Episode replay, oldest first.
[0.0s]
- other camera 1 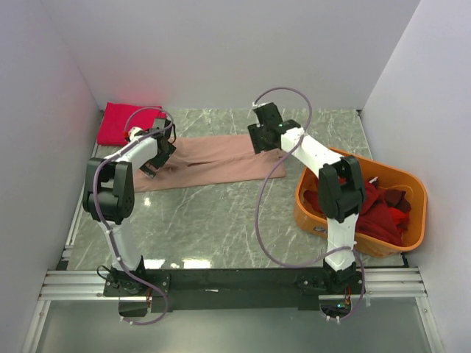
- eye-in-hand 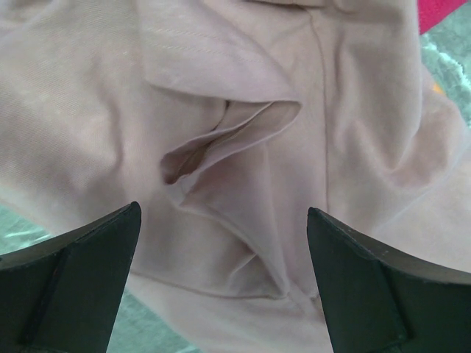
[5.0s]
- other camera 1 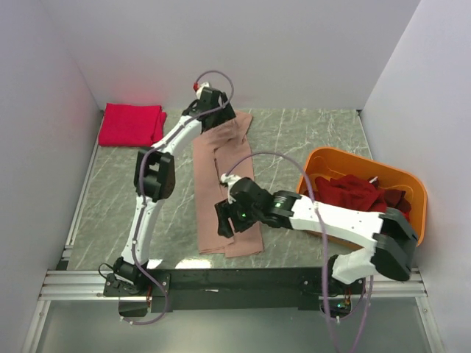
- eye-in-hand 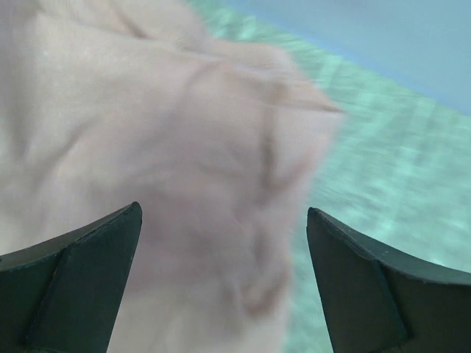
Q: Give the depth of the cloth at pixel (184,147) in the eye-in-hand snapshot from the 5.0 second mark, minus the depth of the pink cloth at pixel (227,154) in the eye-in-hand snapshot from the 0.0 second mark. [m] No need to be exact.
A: 0.06
